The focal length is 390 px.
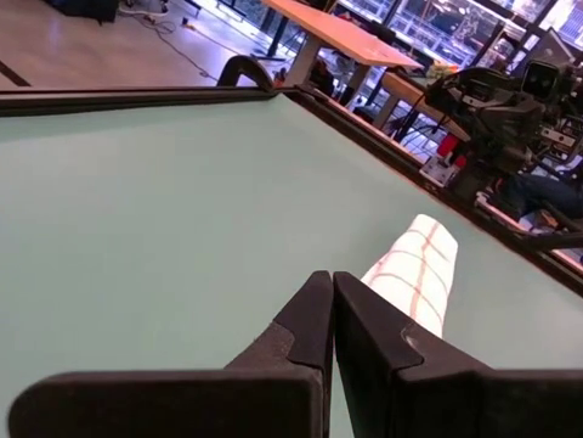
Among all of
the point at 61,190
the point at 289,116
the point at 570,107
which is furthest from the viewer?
the point at 289,116

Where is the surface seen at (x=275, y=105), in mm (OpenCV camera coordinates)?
(-30, -206, 717)

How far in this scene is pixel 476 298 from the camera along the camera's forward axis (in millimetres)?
460

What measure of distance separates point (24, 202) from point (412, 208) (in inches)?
19.92

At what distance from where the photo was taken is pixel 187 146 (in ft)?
1.45

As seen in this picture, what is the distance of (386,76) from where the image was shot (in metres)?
2.08

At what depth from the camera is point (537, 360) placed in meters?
0.41

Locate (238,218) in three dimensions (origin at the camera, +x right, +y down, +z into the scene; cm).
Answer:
(-5.0, -0.1, 37.6)

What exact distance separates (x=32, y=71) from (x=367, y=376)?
7.511 ft

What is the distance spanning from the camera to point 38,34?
2214mm

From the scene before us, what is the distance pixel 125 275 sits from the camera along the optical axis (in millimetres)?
261

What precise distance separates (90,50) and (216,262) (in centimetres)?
255.2

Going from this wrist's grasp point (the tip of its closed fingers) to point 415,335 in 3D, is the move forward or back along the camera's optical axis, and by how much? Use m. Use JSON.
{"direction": "back", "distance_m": 0.041}

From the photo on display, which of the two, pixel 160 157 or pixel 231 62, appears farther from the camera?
pixel 231 62

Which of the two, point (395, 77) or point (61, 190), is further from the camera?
point (395, 77)

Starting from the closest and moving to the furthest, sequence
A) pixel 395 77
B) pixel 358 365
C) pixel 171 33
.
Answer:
pixel 358 365 → pixel 395 77 → pixel 171 33

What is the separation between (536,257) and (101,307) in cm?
71.0

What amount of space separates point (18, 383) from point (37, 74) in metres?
2.12

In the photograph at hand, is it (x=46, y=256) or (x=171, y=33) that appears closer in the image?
(x=46, y=256)

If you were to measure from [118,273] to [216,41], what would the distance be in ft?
12.36

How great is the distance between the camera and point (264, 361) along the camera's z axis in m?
0.06

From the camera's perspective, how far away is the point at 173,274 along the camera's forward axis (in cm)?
28.2

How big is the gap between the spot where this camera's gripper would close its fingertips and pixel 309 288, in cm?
1.8

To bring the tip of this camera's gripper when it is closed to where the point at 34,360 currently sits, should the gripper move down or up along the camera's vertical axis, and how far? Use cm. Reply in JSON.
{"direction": "down", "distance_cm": 4.9}

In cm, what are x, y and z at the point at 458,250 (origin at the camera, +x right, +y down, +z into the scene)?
(24.0, 4.4, 56.0)

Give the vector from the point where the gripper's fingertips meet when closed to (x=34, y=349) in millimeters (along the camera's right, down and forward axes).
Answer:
(-140, 45, 87)

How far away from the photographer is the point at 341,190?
546 millimetres
